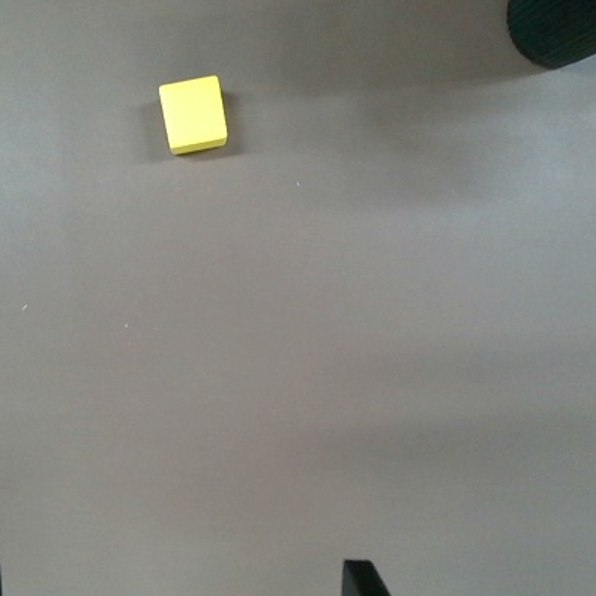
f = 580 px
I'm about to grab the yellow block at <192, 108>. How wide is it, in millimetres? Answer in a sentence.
The real width of the yellow block at <192, 108> is roughly 48 mm.

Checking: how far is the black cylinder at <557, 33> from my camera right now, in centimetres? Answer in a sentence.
The z-distance from the camera to the black cylinder at <557, 33> is 46.0 cm.

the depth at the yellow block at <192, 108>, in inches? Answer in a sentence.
In camera coordinates, the yellow block at <192, 108> has a depth of 18.8 in.

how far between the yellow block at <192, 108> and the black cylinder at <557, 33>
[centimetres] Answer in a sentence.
The direct distance between the yellow block at <192, 108> and the black cylinder at <557, 33> works out to 29.8 cm.

